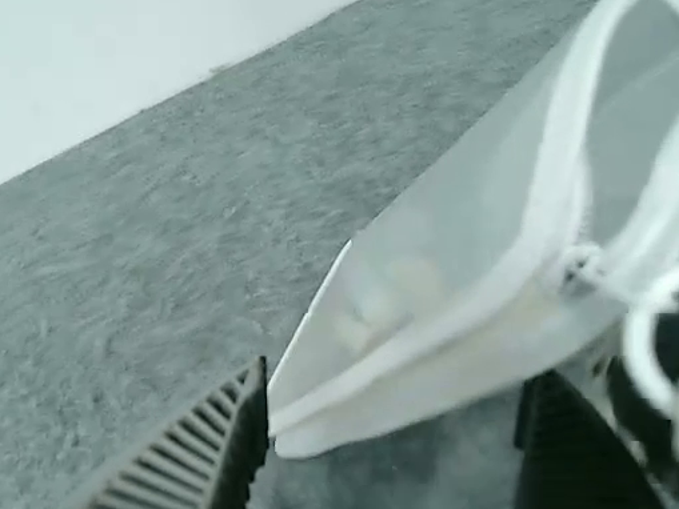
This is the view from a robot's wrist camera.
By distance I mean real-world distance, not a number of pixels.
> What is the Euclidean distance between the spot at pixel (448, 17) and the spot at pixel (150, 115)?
Around 204 mm, point to point.
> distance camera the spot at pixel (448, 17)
393 mm, roughly.
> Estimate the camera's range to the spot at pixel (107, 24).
Approximately 399 mm.
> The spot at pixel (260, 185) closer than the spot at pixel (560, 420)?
no
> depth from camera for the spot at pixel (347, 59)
Roughly 391 mm.
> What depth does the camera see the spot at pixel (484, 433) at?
About 247 mm from the camera.
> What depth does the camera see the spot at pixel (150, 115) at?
It's 400 mm away.
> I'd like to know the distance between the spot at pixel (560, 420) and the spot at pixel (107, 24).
Roughly 396 mm in a straight line.
